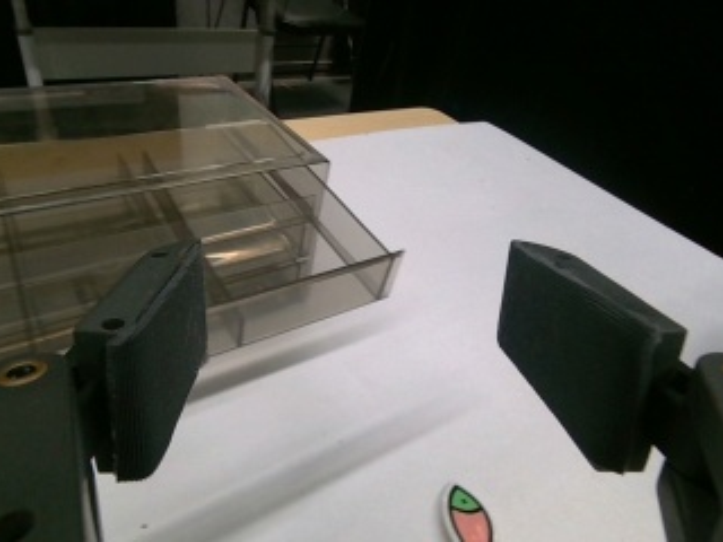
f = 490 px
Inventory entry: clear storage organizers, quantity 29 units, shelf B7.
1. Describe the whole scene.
A clear plastic box with compartments stands on a white surface, with one drawer-like section sticking out. A small green and pink item with a dark outline lies near the front, and two black gripper fingers reach in from the sides. The background is mostly dark, with some furniture at the upper left.
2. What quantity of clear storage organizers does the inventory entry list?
29 units
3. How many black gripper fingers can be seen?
There are two black gripper fingers.
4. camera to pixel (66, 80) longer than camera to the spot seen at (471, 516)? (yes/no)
Yes.
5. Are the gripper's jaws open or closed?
The gripper is open, with a wide gap between its two jaws.
